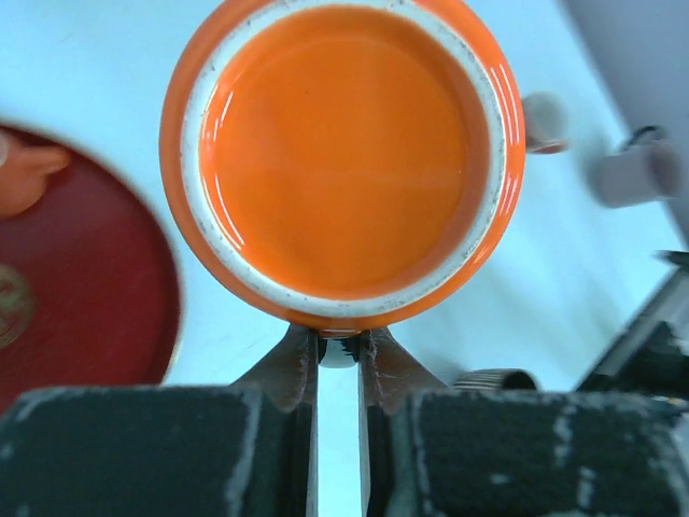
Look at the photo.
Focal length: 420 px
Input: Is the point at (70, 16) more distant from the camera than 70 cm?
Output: No.
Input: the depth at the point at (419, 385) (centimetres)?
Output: 7.9 cm from the camera.
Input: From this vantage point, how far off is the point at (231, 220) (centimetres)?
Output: Approximately 9.6 cm.
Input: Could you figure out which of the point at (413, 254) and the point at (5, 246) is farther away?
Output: The point at (5, 246) is farther.
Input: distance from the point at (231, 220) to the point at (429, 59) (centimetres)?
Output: Around 5.6 cm.
